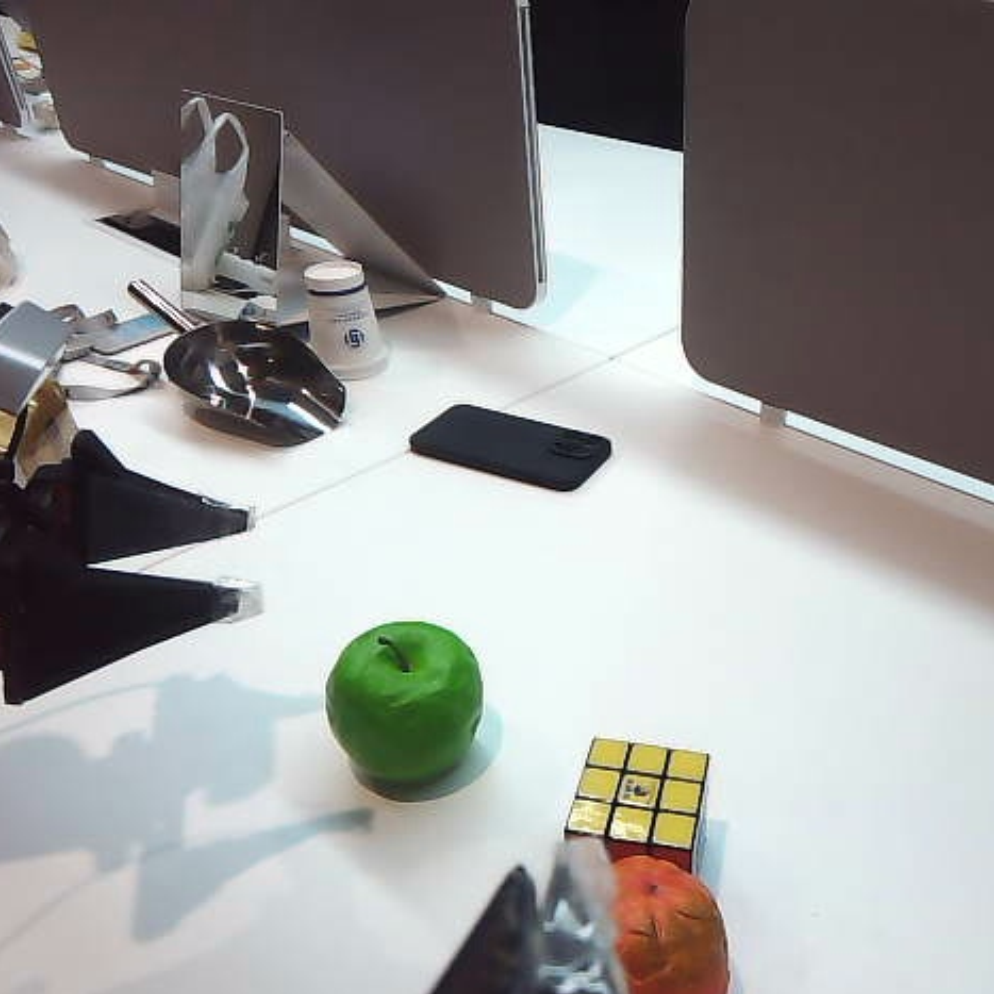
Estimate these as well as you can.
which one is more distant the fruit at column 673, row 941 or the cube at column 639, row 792 the cube
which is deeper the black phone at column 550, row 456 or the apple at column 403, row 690 the black phone
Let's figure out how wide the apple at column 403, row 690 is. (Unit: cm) 7.8 centimeters
